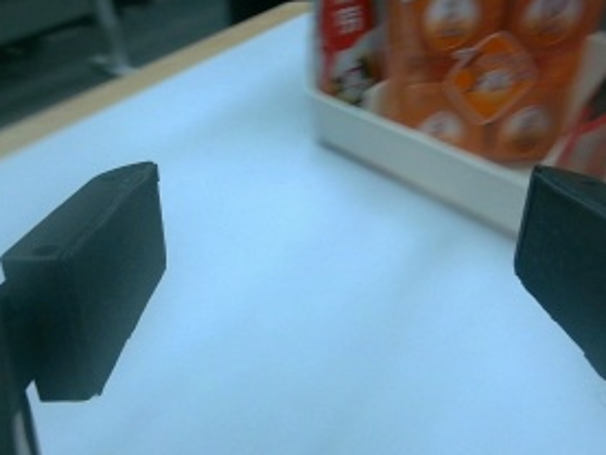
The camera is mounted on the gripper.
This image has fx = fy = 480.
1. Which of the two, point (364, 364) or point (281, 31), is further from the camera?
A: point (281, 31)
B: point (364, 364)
A
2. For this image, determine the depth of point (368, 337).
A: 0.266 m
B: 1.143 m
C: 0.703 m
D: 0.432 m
A
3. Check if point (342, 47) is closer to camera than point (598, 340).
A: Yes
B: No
B
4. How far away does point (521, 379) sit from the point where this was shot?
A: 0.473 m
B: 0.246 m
B
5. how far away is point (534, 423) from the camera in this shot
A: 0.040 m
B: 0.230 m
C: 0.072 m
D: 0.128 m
B
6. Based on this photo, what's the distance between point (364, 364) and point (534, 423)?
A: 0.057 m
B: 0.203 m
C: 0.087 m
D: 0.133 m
C
